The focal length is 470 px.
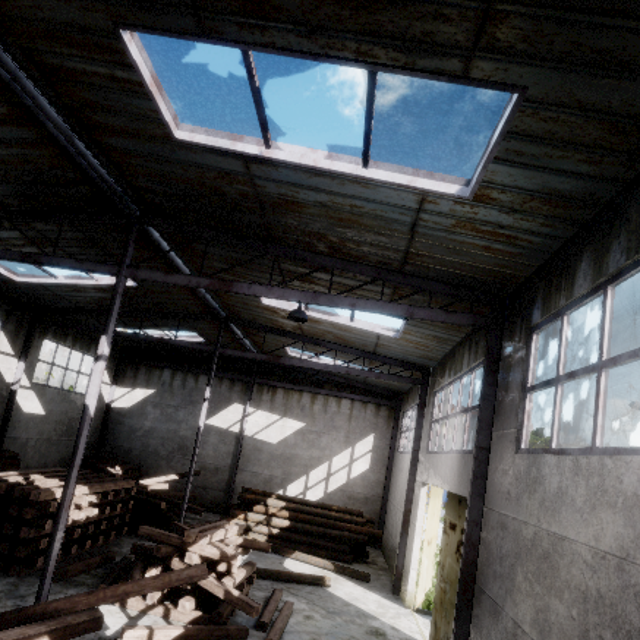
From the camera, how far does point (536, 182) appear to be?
20.3 feet

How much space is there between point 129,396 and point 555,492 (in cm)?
2396

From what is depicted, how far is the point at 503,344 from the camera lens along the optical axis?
9.26 metres

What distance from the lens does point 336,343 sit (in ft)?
58.0

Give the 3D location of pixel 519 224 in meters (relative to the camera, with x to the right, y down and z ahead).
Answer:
(2.84, -1.33, 7.16)

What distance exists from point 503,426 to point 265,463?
17.9 meters

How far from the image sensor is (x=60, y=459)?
2144 centimetres

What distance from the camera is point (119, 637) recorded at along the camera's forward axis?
8.38m

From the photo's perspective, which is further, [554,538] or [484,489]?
[484,489]

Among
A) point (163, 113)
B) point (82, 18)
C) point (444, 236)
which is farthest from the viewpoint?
point (444, 236)

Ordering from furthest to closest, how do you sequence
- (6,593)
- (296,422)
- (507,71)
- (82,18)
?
(296,422) → (6,593) → (82,18) → (507,71)

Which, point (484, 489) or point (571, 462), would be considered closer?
point (571, 462)

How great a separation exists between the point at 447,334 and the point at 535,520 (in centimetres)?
707

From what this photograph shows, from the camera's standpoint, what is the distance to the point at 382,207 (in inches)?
302

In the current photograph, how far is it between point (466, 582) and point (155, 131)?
916 centimetres

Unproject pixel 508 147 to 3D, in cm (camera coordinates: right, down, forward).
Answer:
(213, -193, 574)

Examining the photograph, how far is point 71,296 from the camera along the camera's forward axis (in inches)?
671

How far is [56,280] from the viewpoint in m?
15.5

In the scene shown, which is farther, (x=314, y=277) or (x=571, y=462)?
(x=314, y=277)

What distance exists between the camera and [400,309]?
31.6 ft

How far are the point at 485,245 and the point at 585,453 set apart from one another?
12.0 ft

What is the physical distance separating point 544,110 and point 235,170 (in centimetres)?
449

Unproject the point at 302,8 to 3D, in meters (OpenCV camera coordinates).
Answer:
(-0.18, -2.88, 4.69)
